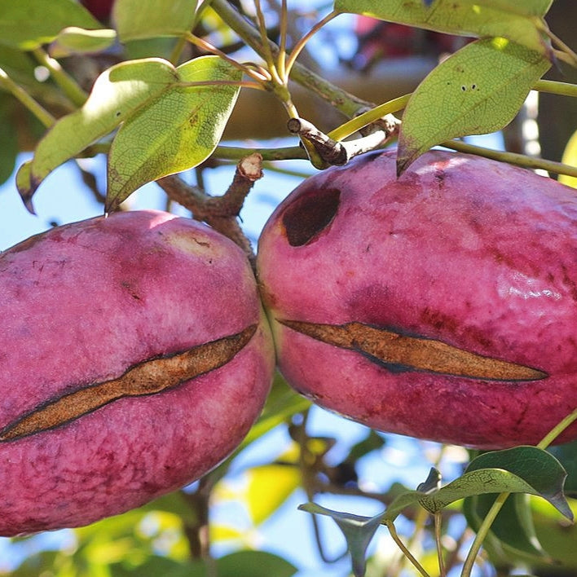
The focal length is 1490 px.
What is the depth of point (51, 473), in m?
0.240
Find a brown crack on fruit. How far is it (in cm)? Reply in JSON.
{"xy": [412, 351], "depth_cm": 25.4}
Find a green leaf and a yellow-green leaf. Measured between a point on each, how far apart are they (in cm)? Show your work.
Green leaf: at (492, 481), depth ~ 23.2 cm
Yellow-green leaf: at (173, 128), depth ~ 25.3 cm
Gap in the image plane ~ 7.7 cm
Depth gap = 25.3 - 23.2 = 2.1 cm
Distance = sqrt(gap in the image plane**2 + depth gap**2) = sqrt(7.7**2 + 2.1**2) = 8.0 cm
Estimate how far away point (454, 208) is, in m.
0.250
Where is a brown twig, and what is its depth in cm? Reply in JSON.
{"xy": [222, 204], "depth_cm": 27.9}
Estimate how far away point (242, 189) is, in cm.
27.0
